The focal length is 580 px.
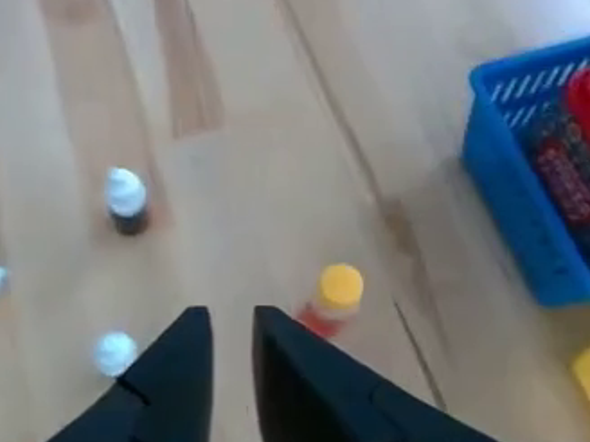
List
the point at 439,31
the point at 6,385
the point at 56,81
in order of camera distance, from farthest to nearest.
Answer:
1. the point at 439,31
2. the point at 56,81
3. the point at 6,385

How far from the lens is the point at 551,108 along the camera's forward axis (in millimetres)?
257

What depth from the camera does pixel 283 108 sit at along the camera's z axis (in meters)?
0.325

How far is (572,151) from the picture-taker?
9.84 inches

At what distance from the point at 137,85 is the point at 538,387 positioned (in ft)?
0.816

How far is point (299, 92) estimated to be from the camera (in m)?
0.330

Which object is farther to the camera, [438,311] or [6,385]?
[438,311]

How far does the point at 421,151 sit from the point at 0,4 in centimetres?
26.1

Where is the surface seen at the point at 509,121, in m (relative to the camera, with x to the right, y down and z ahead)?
(0.101, -0.048, 0.306)

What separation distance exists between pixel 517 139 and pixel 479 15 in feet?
0.383

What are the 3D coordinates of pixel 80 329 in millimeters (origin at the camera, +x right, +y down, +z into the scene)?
(-101, 51, 263)

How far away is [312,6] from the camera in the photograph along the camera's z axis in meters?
0.355

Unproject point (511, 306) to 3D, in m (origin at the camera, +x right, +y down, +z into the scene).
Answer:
(0.098, 0.040, 0.293)

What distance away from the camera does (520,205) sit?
271 millimetres

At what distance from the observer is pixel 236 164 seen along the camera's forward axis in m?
0.308

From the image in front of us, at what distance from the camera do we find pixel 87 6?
1.118 ft

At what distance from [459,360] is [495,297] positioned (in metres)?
0.036

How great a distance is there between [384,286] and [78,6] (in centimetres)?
24.0

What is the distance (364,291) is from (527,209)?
0.077 m

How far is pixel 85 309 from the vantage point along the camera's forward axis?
267 millimetres

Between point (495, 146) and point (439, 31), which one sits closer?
point (495, 146)

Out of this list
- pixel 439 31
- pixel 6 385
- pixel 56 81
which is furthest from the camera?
pixel 439 31

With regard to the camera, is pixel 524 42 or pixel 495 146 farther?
pixel 524 42
